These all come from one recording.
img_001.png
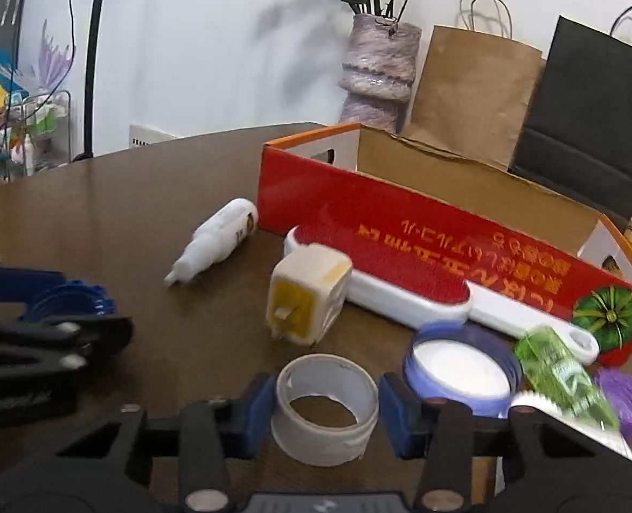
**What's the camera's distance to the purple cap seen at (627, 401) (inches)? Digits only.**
7.0

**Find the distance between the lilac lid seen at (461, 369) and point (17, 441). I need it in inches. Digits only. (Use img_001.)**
9.2

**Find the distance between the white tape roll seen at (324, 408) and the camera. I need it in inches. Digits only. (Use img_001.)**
6.9

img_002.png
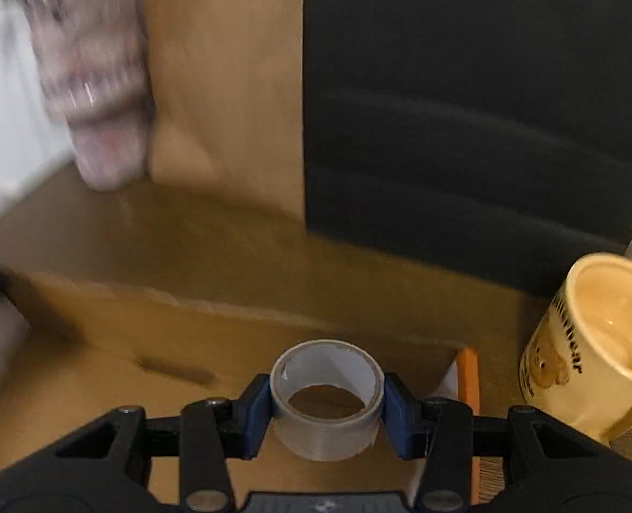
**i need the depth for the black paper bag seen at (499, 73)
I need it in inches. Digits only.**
8.0

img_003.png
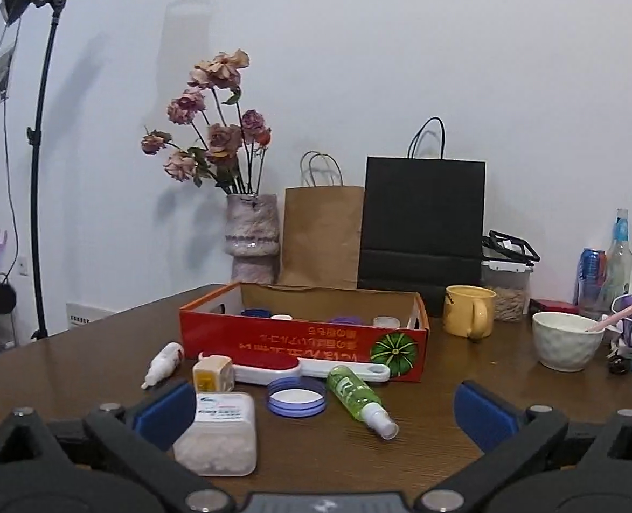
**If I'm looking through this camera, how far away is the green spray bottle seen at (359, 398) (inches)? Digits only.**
14.8

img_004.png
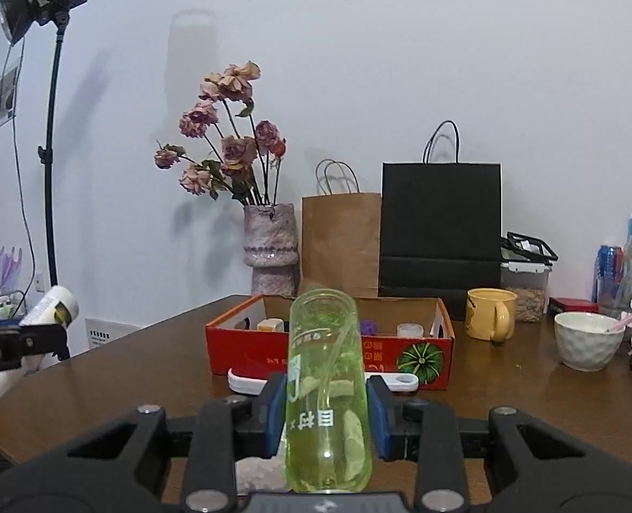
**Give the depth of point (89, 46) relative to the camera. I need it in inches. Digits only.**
50.7

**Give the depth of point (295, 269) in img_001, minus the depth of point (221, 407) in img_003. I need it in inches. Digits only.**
-4.3

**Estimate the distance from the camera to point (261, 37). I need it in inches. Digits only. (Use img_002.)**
11.3

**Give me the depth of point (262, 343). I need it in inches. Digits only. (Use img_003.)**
19.6

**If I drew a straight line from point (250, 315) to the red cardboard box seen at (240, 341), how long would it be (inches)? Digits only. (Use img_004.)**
6.2

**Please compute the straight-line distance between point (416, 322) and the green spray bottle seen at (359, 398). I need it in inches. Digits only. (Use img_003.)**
9.8

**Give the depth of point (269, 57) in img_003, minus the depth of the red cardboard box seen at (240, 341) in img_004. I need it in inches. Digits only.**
18.7

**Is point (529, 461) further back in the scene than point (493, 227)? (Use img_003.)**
Nope

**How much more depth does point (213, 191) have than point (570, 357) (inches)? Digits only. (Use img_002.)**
8.6

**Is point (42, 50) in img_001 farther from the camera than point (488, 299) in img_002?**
Yep

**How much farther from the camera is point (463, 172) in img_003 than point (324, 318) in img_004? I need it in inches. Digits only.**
23.6

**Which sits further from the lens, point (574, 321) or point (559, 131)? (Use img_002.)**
point (559, 131)

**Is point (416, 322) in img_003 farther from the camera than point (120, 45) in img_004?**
Nope

